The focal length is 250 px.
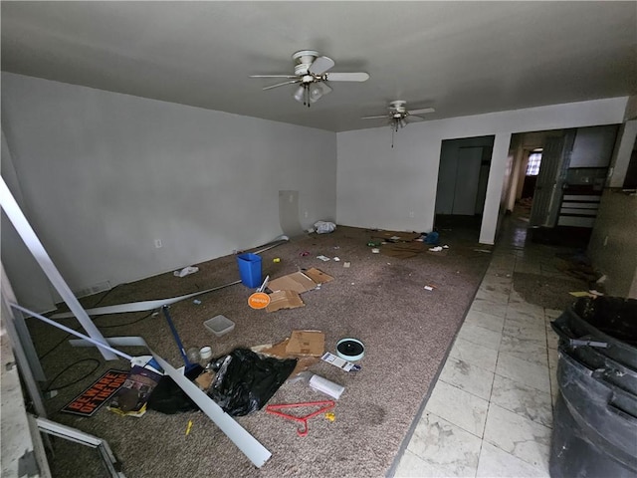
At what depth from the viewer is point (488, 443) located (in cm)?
130

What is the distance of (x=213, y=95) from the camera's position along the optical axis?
297cm

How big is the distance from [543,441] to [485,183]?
712 cm

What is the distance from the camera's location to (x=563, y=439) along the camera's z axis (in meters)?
1.06

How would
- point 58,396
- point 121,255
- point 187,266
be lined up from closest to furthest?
point 58,396 < point 121,255 < point 187,266

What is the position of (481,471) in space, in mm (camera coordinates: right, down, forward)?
(760, 1085, 1185)

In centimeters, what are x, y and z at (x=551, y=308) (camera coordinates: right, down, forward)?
(232, 69, 252)

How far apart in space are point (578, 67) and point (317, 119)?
3.25 meters

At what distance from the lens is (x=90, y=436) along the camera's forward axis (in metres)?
1.26

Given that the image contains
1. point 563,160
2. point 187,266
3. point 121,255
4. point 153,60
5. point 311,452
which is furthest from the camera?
point 563,160

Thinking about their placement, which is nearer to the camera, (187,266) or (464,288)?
(464,288)

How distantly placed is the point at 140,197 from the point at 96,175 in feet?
1.53

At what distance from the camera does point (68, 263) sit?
2715 mm

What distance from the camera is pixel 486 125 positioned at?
14.2 ft

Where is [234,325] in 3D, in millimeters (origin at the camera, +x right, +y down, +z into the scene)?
(-757, 775, 2283)

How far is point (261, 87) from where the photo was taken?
2.72 m

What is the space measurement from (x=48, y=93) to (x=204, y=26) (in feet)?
6.75

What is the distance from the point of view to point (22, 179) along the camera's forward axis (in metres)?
2.39

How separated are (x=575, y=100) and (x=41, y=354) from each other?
6504 mm

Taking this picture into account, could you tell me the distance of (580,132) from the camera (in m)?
5.16

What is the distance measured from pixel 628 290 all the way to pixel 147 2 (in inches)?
167

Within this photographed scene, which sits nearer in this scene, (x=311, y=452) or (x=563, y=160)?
(x=311, y=452)

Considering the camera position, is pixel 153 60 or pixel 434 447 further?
pixel 153 60
